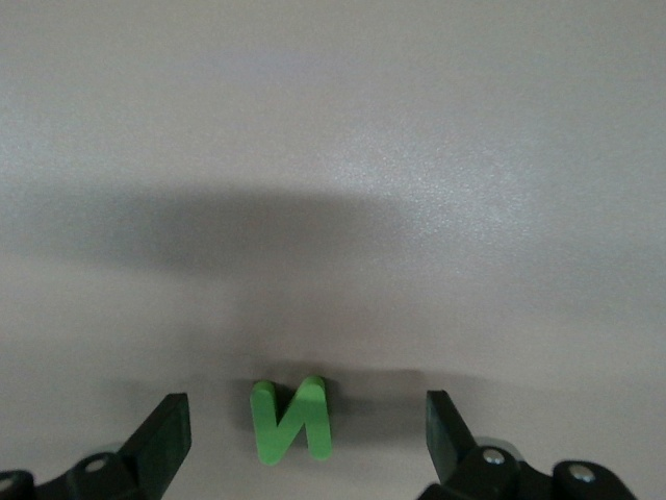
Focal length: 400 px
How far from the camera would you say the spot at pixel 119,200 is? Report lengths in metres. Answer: The camera is separated from the spot at pixel 119,200 by 0.158 m.
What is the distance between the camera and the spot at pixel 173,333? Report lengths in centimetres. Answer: From the viewpoint of this photo, the spot at pixel 173,333 is 16.2 cm away.
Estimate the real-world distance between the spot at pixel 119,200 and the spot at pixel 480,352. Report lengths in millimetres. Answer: A straight line from the spot at pixel 119,200 to the spot at pixel 480,352 would be 156 mm long.
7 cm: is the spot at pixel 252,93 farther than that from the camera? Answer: yes
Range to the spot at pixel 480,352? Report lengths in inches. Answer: From the lens, the spot at pixel 480,352 is about 6.3 in away.
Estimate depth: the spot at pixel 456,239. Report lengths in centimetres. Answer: The distance between the lens and the spot at pixel 456,239 is 15.7 cm.
